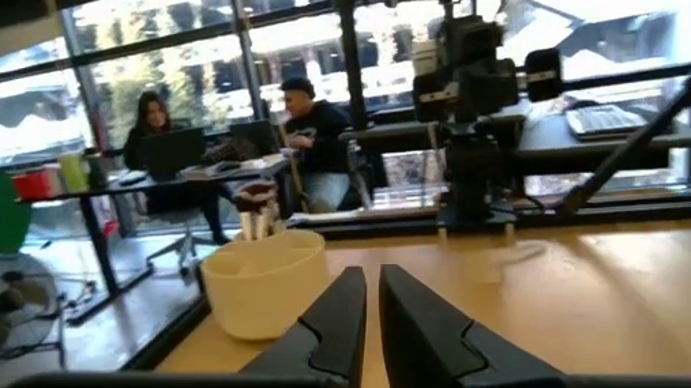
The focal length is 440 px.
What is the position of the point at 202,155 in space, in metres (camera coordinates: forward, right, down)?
(2.350, -0.767, -0.203)

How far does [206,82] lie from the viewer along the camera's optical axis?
11.813ft

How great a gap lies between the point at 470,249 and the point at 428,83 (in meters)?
0.267

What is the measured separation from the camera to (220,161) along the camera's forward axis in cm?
228.9

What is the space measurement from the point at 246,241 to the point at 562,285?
1.273 feet

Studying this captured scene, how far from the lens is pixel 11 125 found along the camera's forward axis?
4.006m

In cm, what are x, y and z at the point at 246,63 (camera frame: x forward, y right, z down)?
(350.0, -78.9, -103.3)

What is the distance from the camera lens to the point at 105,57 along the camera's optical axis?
3713mm

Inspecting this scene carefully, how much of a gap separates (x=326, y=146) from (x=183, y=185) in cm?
88.7

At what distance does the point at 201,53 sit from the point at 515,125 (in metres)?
3.123

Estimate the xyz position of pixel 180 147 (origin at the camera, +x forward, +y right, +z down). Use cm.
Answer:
(236.0, -88.9, -24.9)

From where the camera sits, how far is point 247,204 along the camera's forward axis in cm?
54.2

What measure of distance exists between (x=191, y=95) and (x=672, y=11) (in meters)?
3.460

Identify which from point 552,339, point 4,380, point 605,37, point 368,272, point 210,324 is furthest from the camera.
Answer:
point 605,37

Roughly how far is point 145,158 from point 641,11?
3.191 m

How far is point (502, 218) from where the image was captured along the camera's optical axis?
739 mm

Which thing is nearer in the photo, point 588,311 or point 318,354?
point 318,354

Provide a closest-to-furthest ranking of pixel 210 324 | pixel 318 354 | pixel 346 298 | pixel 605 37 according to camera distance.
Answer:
pixel 318 354, pixel 346 298, pixel 210 324, pixel 605 37

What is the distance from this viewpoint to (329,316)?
0.074 metres

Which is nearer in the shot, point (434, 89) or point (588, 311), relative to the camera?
point (588, 311)

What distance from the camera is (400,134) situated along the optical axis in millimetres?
1053

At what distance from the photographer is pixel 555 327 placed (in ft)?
1.502

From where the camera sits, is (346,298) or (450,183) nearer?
(346,298)
